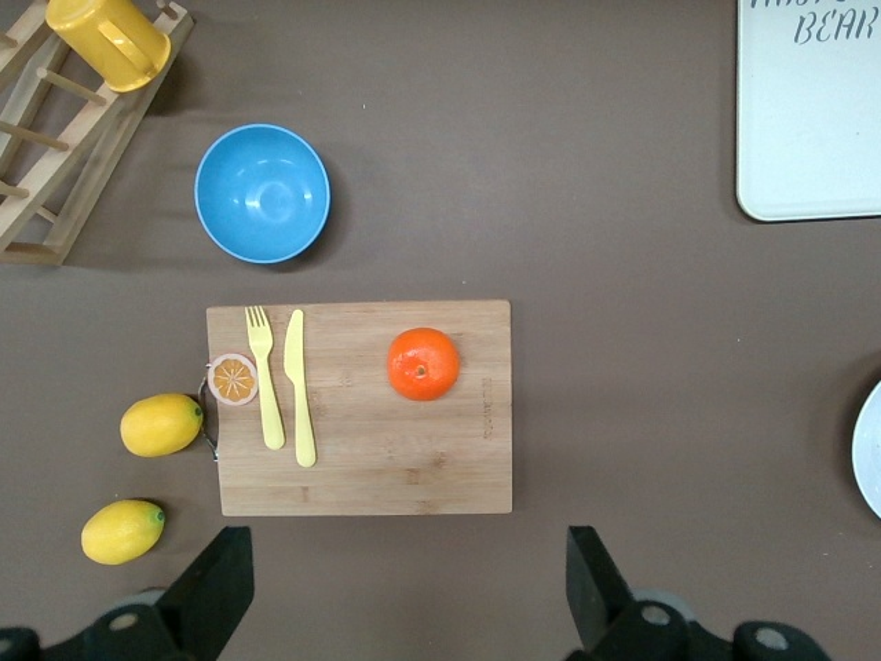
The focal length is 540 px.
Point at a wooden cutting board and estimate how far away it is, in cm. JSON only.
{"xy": [395, 455], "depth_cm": 59.4}
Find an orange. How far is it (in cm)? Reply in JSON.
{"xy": [423, 357], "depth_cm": 52.6}
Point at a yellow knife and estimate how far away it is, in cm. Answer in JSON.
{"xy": [295, 358], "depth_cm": 58.1}
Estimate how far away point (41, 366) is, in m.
0.605
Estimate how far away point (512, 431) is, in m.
0.600
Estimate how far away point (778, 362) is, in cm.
58.6
